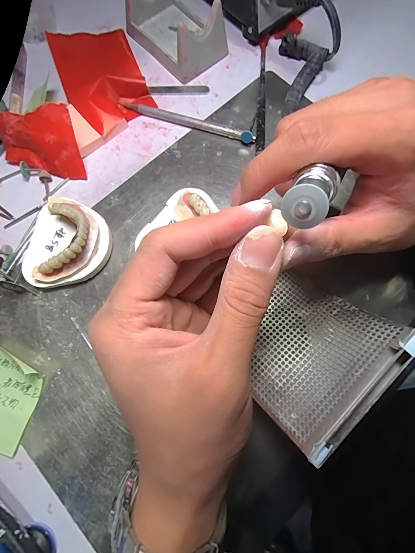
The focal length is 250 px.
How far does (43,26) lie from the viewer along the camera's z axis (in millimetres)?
293

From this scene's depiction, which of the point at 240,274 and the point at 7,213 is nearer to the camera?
the point at 240,274

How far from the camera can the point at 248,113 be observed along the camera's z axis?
263 millimetres

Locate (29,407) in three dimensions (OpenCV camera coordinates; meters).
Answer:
(-0.137, 0.101, 0.194)

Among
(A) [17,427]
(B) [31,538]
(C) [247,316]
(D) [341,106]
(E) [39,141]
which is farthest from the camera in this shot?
(E) [39,141]

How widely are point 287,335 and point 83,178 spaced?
231 millimetres

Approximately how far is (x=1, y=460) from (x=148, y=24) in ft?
1.432

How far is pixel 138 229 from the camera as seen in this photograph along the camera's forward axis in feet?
0.756

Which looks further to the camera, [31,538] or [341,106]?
[31,538]

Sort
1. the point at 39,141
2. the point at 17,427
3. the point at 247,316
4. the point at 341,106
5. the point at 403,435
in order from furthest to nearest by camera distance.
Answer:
the point at 403,435 > the point at 39,141 > the point at 17,427 > the point at 341,106 > the point at 247,316

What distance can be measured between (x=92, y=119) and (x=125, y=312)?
0.242m

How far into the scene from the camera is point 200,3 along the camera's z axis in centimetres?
31.0

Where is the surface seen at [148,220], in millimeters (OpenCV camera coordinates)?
(-53, -50, 232)

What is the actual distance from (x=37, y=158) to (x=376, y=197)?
0.904ft

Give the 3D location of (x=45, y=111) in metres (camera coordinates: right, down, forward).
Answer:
(-0.134, -0.136, 0.215)

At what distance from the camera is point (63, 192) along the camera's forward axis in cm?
24.3

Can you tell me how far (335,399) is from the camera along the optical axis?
14.7 cm

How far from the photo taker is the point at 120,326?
3.76 inches

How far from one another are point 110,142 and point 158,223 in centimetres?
11.0

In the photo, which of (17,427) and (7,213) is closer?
(17,427)

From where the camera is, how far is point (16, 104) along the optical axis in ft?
0.854

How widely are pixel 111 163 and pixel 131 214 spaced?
0.060m

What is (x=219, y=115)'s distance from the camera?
264mm
